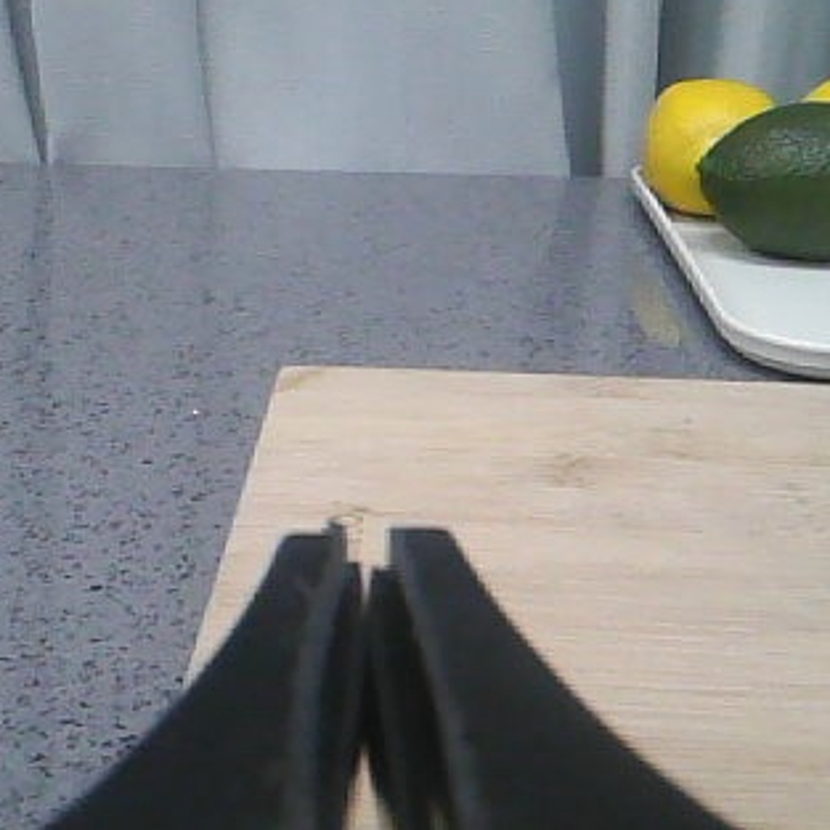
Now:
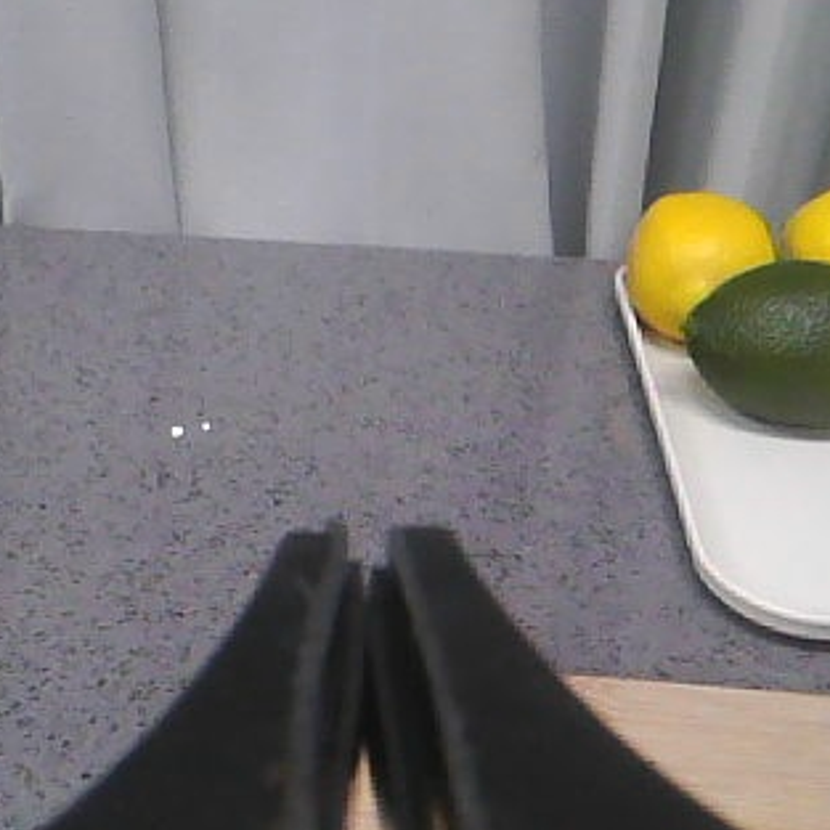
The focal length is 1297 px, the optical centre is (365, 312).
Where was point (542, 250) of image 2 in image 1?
[561, 170]
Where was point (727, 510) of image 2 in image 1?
[751, 310]
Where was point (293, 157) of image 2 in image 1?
[319, 90]
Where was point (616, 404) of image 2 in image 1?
[639, 258]
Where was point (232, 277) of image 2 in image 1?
[265, 194]
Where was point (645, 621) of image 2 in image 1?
[677, 376]
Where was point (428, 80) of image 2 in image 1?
[443, 8]
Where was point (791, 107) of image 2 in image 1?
[788, 32]
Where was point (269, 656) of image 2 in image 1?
on the gripper
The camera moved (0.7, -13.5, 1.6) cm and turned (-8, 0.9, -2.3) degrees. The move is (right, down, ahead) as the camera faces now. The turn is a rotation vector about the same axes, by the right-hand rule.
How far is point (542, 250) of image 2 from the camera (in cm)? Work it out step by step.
Match in image 1: (561, 170)
Lens distortion: small
Corrected for the turn = (561, 170) rotated by (8, -0.9, 2.3) degrees = (554, -9)
Shift in y = -9 − 250 = -259 px
Pixels from centre = -9 − 312 = -321 px
Depth = (focal length × move down − pixels from centre × move ahead) ÷ shift = (1297 × (-13.5) − (-321) × 1.6) ÷ (-259) = (-17509.5 − (-513.6)) ÷ (-259) = -16995.9 ÷ (-259) = 65.6 cm
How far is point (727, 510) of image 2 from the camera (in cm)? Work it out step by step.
Match in image 1: (751, 310)
Lens distortion: small
Corrected for the turn = (751, 310) rotated by (8, -0.9, 2.3) degrees = (736, 143)
Shift in y = 143 − 510 = -367 px
Pixels from centre = 143 − 312 = -169 px
Depth = (focal length × move down − pixels from centre × move ahead) ÷ shift = (1297 × (-13.5) − (-169) × 1.6) ÷ (-367) = (-17509.5 − (-270.4)) ÷ (-367) = -17239.1 ÷ (-367) = 47.0 cm
